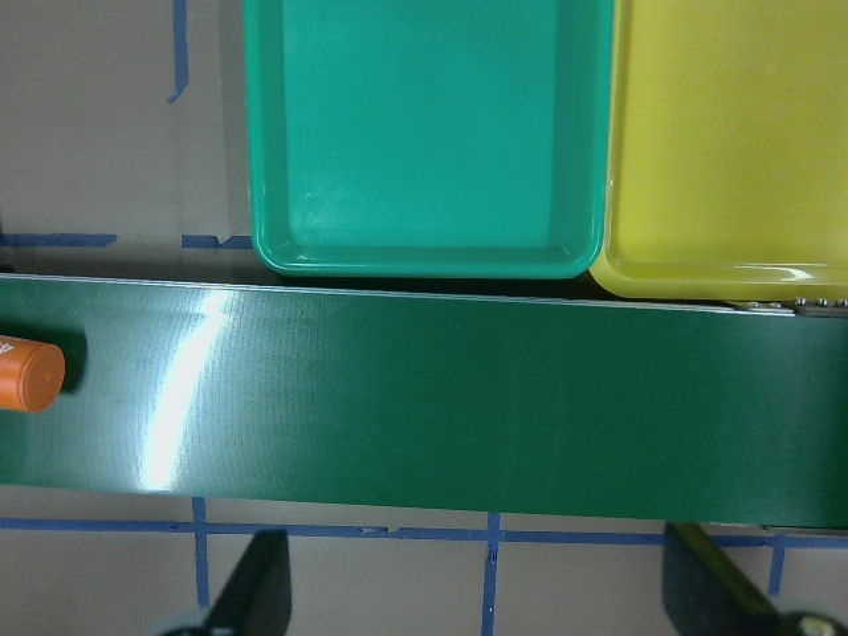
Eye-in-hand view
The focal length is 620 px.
The gap between the jaw tips and the orange cylinder is about 351mm.
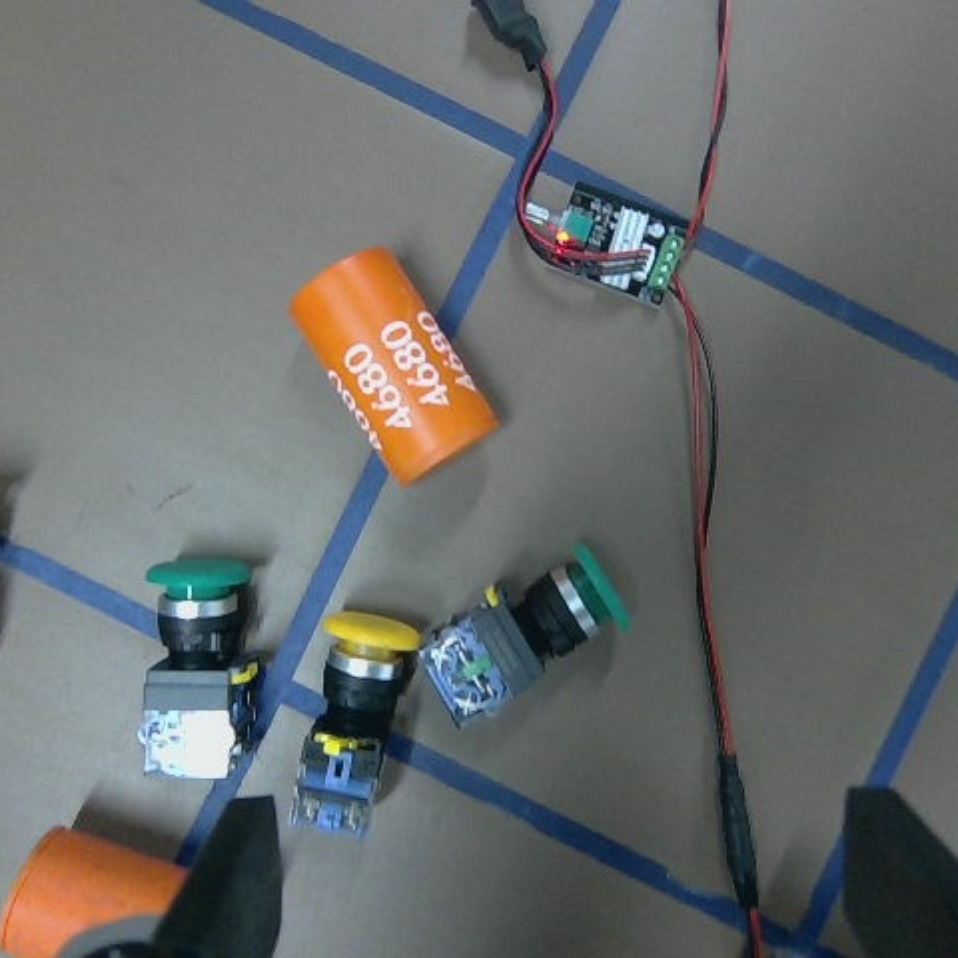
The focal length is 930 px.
The gap between the jaw tips and the green cap located at (x=198, y=579) is about 215mm.
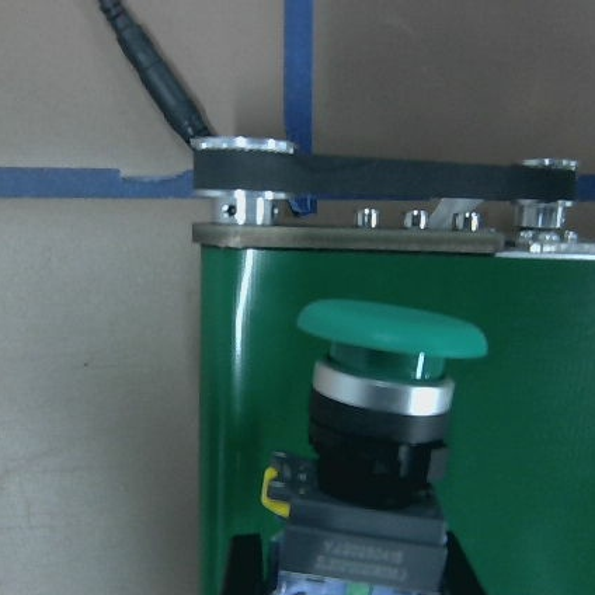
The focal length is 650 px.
The gap between the jaw tips and the green cap is about 63mm.
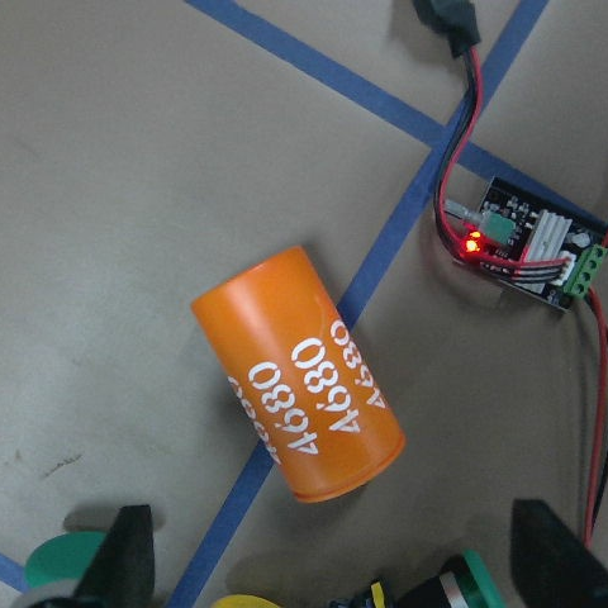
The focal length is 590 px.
The gap between the jaw tips and the orange cylinder is about 47mm.
